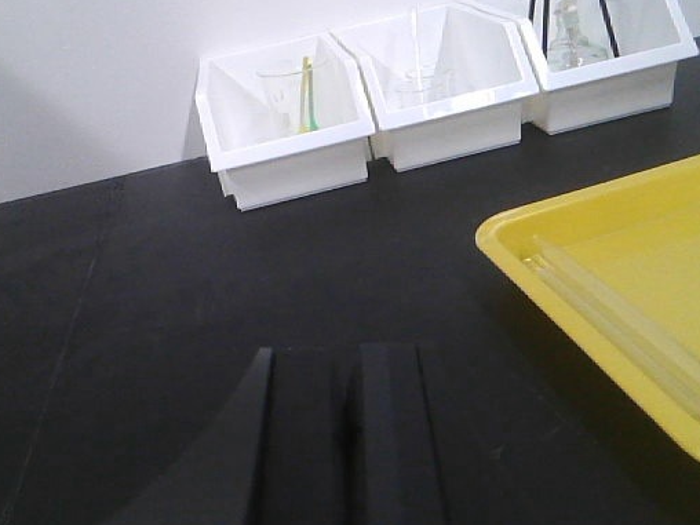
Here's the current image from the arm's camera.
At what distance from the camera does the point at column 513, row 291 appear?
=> 17.9 inches, roughly.
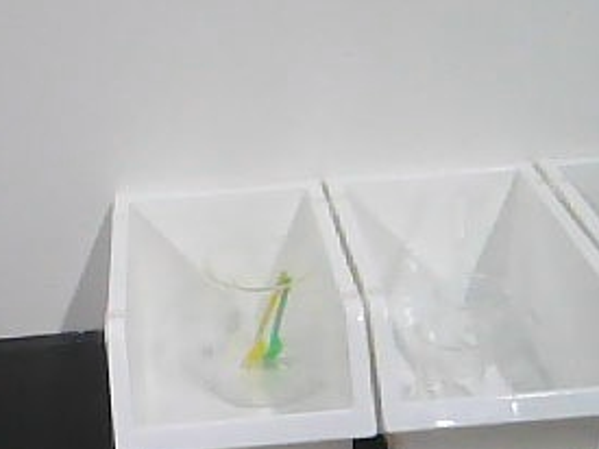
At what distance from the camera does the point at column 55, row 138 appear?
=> 30.1 inches, roughly.
